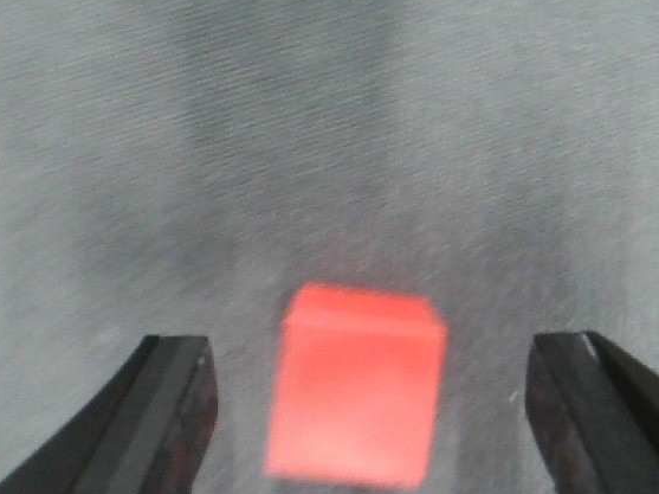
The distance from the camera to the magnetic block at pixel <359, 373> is 13.1 centimetres.
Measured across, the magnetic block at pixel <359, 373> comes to 3.6 centimetres.
